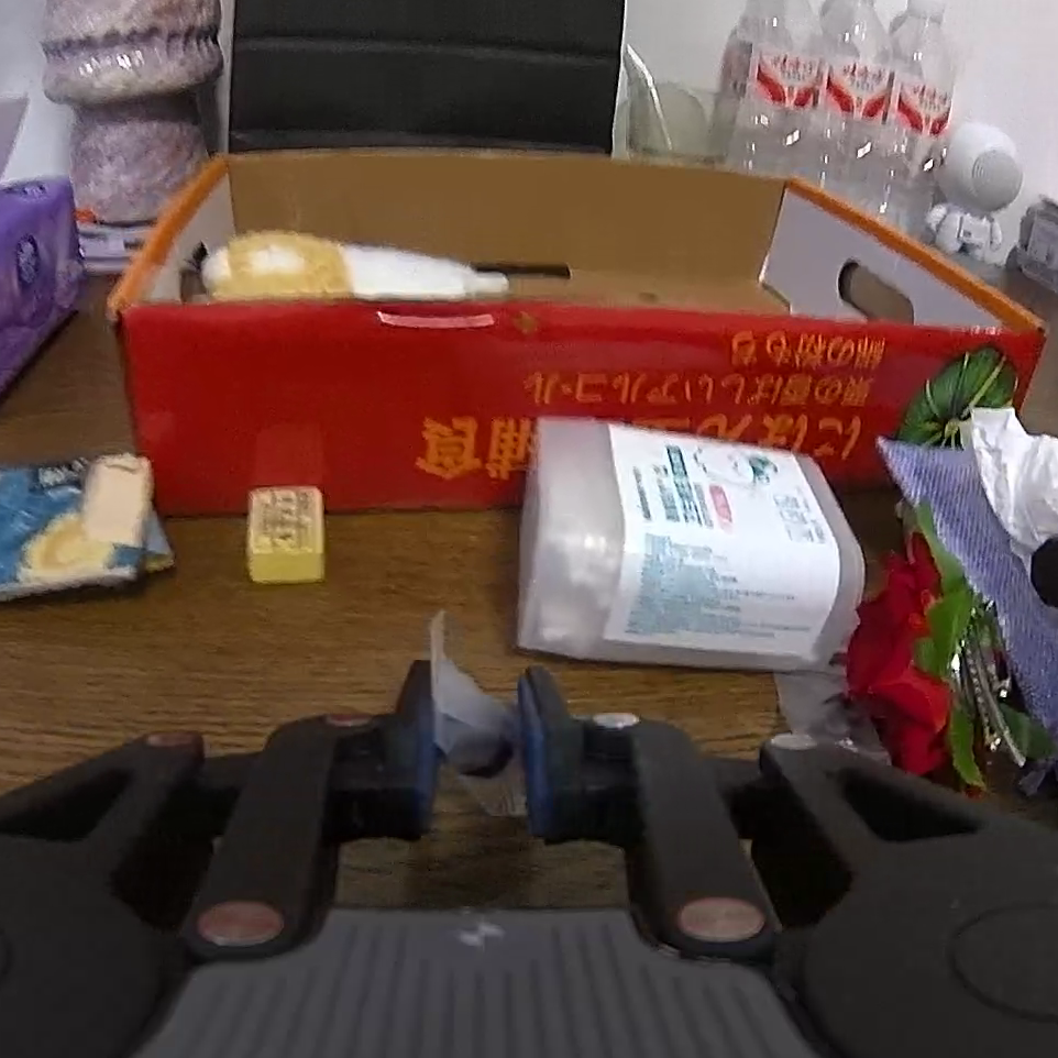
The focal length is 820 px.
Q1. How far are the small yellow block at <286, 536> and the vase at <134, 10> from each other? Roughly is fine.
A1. 17 in

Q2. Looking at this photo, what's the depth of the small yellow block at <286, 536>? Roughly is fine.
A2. 9 in

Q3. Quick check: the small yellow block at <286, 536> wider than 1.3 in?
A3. no

